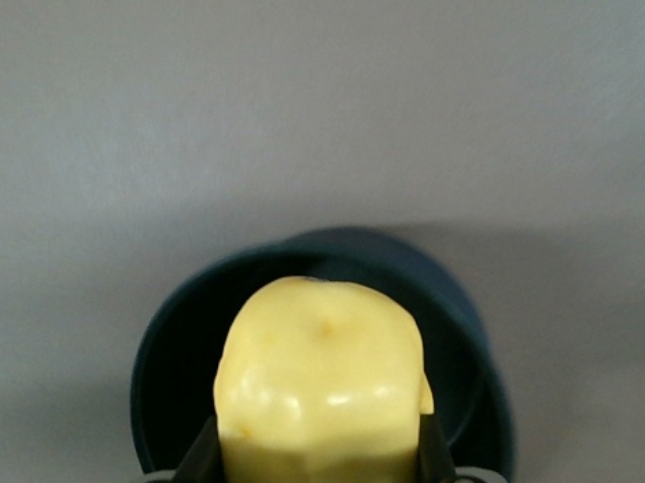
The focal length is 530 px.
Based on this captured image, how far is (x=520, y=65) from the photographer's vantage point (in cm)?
25.6

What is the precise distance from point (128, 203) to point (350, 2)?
0.574 feet

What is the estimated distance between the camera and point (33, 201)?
1.142 ft

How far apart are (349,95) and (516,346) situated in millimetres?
162

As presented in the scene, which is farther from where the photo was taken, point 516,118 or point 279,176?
point 279,176

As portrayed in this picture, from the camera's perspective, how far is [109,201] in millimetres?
333

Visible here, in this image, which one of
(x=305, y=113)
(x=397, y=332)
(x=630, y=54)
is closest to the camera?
(x=397, y=332)

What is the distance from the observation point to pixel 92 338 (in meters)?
0.354

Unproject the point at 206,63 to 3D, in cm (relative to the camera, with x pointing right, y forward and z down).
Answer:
(-6.4, 30.1, -9.9)

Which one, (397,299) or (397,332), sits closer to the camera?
(397,332)

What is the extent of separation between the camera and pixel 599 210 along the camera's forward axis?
25.7cm

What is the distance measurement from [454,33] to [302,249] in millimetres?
137

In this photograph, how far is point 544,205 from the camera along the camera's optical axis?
26.4cm

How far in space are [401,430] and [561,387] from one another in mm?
183

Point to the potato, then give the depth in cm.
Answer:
(319, 431), 13.3 cm

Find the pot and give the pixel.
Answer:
(465, 325)

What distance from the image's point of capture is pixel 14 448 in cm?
38.9

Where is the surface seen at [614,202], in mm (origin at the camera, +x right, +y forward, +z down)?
(146, 255, -20)

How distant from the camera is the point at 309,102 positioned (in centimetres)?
28.9
